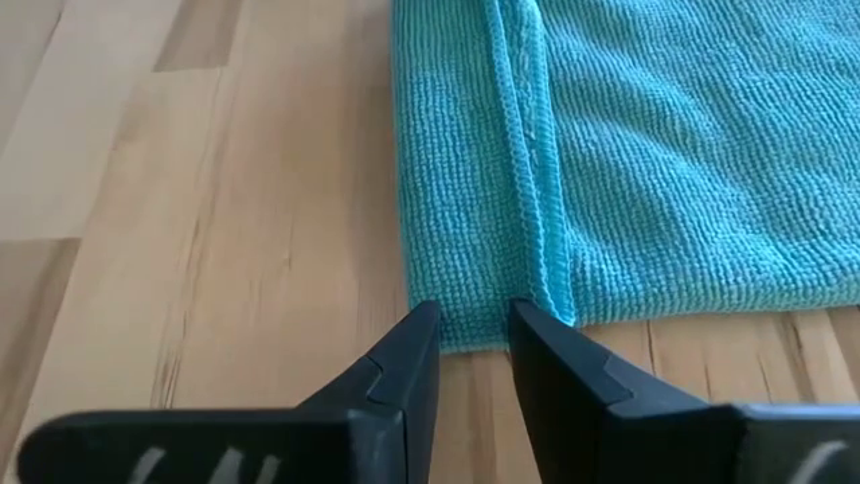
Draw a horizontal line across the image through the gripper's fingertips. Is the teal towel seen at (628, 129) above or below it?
Above
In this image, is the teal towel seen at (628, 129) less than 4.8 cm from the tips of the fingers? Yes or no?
No
